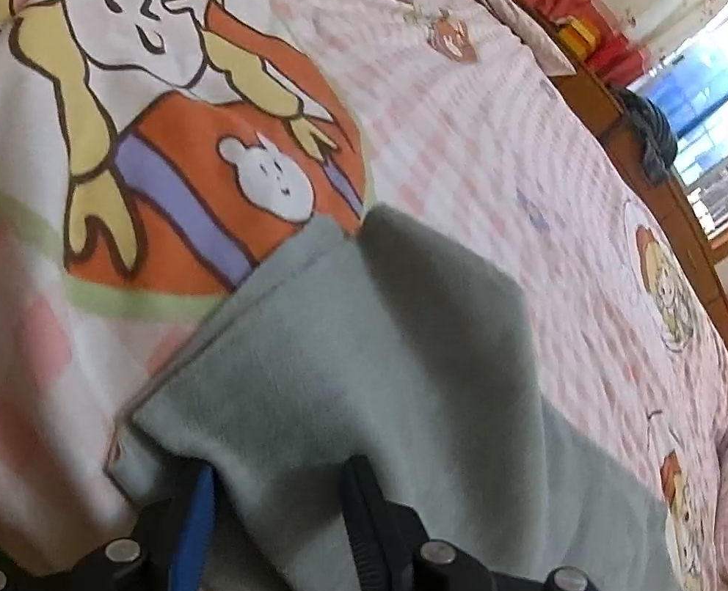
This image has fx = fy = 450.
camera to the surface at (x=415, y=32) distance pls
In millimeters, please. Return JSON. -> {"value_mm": 515}
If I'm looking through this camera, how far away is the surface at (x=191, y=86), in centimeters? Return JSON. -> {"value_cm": 17.9}
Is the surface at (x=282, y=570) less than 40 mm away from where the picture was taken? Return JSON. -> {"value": false}
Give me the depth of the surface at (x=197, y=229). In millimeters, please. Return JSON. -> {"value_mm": 131}
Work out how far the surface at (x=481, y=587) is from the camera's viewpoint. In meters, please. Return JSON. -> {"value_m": 0.063}
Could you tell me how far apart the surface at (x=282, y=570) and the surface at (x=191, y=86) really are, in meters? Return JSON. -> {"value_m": 0.194}
